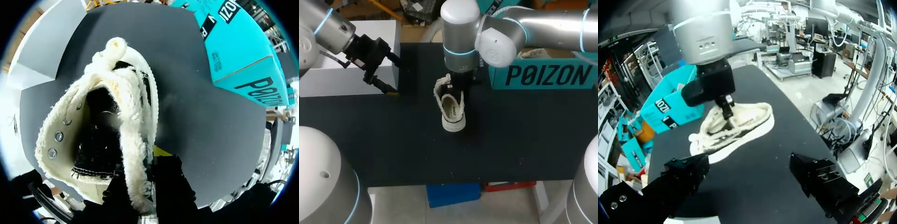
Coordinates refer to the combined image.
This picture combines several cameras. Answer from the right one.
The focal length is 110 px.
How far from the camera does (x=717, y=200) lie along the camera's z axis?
223 millimetres

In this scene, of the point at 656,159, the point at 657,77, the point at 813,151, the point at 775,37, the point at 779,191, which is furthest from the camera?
the point at 775,37

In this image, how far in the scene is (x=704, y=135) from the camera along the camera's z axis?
0.274 metres

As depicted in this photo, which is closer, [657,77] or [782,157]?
[782,157]

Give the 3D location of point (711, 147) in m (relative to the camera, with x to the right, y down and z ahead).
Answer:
(-0.091, 0.090, 0.263)

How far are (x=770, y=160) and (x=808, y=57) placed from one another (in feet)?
7.134

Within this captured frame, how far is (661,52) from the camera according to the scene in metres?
1.100

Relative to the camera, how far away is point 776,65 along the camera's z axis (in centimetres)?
220.1

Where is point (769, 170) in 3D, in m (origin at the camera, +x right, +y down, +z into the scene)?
(0.058, 0.155, 0.265)

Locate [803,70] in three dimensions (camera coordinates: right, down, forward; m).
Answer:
(1.026, -0.794, 1.806)

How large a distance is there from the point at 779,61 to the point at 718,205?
2480 mm

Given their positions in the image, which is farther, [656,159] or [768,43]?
[768,43]

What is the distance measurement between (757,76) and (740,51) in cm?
79.1

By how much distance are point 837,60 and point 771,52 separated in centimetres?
224.5

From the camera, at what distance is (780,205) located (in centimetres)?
19.2

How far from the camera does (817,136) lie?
30.3cm

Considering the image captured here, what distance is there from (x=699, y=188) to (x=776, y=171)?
0.747 ft

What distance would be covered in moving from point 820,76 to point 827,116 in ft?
4.471

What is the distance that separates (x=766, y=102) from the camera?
1.500ft

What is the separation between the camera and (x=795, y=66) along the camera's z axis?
1739 mm

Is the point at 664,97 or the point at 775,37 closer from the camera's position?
the point at 664,97

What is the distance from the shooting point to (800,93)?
1.593 metres

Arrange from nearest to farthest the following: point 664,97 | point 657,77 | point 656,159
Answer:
point 656,159 < point 664,97 < point 657,77
